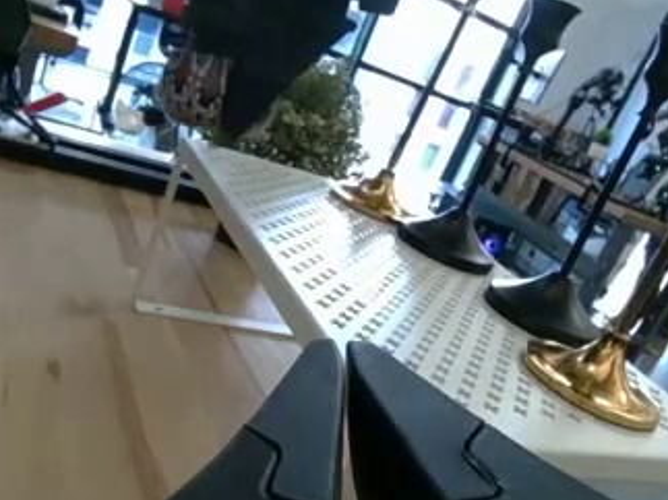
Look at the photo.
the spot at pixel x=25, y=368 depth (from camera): 15 in
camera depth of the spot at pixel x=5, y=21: 24 in
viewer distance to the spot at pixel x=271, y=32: 13 in
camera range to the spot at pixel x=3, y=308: 17 in
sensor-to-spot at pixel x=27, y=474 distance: 12 in
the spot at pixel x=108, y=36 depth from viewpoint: 128 in
